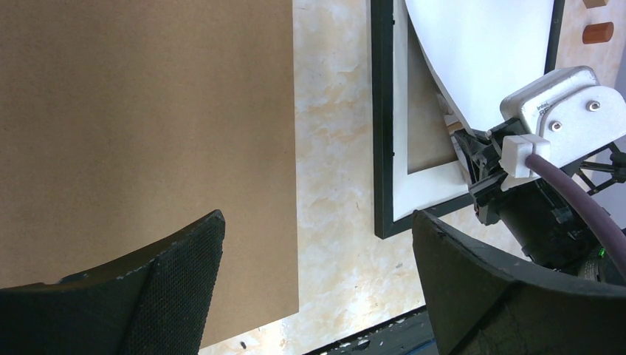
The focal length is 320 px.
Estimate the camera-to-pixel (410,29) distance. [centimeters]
33.2
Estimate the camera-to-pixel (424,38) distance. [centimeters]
34.4
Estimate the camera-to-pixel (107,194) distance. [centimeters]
22.5
